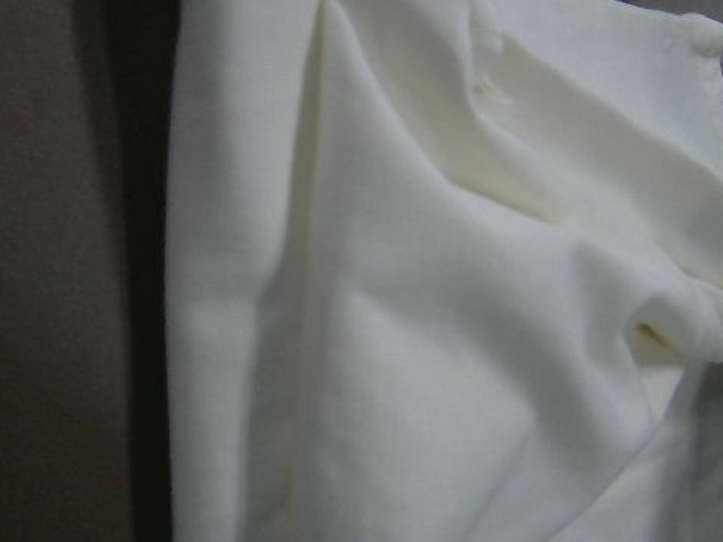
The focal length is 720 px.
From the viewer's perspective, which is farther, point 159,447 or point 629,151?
point 629,151

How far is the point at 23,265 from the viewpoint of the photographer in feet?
0.392

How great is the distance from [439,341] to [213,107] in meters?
0.063

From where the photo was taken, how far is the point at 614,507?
25.8 centimetres

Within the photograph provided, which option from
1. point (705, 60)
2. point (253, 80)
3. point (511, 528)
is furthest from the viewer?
point (705, 60)

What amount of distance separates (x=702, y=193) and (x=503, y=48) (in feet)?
0.294

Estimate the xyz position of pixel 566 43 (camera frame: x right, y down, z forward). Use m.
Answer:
(0.066, -0.073, 0.231)

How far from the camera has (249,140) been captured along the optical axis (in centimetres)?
12.8

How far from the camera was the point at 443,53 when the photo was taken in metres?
0.141

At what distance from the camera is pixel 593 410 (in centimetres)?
17.3

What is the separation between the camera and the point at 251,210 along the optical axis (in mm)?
130

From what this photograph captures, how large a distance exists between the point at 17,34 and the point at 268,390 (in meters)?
0.075

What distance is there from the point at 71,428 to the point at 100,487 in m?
0.013

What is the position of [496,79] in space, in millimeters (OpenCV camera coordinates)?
(35, -50, 186)

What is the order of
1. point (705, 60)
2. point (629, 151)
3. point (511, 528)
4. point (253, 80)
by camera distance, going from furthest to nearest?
point (705, 60) → point (629, 151) → point (511, 528) → point (253, 80)

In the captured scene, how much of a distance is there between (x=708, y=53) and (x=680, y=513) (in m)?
0.198

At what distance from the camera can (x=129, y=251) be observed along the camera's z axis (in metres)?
0.132

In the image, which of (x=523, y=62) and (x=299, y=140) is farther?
(x=523, y=62)

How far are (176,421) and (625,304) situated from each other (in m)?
0.116

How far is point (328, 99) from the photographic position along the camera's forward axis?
0.135m

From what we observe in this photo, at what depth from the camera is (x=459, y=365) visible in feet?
0.488

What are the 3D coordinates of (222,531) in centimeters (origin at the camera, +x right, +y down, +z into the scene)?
(-2.6, 5.0, 13.5)

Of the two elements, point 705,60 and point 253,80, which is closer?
point 253,80
